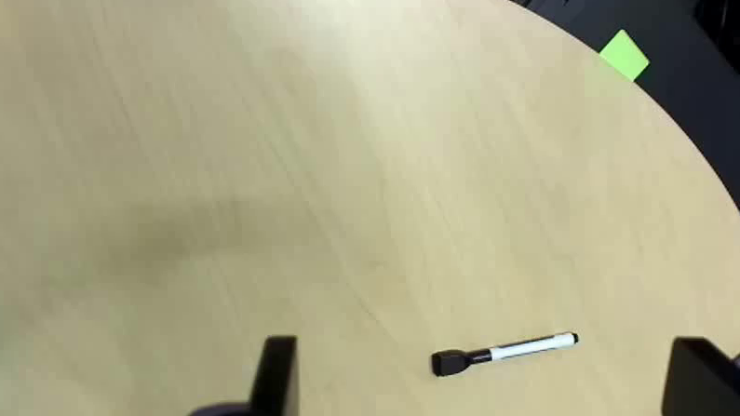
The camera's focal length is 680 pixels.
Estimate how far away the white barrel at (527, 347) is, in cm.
57.8
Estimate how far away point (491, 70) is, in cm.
47.5
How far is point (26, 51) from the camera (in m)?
0.409
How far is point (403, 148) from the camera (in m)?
0.482
